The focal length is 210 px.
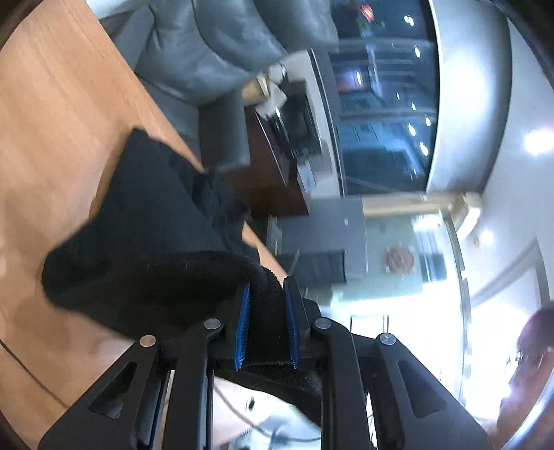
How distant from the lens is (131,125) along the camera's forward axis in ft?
0.818

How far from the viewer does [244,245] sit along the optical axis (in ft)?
1.823

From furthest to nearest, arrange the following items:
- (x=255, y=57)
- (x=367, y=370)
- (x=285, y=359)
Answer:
(x=255, y=57) → (x=285, y=359) → (x=367, y=370)

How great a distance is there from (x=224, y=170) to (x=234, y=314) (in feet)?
2.999

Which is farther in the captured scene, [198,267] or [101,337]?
[101,337]

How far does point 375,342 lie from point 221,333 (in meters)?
0.060

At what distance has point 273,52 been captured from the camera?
2.233 ft

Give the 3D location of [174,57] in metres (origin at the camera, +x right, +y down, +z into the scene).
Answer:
(-0.349, -0.633, 0.535)

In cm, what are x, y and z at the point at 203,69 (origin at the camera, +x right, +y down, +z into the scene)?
(-26.6, -64.3, 64.9)

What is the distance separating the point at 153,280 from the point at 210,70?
2.913 ft

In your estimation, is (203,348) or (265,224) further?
(265,224)

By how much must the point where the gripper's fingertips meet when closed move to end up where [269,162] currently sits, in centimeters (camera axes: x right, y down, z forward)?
(0.0, -51.1, 134.7)

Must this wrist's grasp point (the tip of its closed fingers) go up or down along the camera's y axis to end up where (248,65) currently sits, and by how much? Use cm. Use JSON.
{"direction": "up", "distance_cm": 74.5}

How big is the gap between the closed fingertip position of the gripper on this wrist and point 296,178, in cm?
168.7

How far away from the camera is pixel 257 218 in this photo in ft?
7.025

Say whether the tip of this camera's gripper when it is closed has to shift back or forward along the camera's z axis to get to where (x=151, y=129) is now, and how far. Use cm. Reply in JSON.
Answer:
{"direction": "forward", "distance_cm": 16.2}

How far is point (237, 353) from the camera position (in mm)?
66

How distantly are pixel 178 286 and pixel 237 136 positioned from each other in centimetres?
88.8

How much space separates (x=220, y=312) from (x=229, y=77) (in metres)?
0.980

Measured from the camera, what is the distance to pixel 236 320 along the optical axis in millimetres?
82

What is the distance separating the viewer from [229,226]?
1.644 ft

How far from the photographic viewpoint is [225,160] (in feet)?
2.945

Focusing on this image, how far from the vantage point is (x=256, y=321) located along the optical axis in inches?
3.92

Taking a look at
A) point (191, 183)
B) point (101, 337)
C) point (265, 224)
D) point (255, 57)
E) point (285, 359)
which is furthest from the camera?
point (265, 224)

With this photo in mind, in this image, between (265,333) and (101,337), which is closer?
(265,333)

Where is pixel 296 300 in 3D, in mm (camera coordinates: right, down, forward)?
(12, 33, 94)
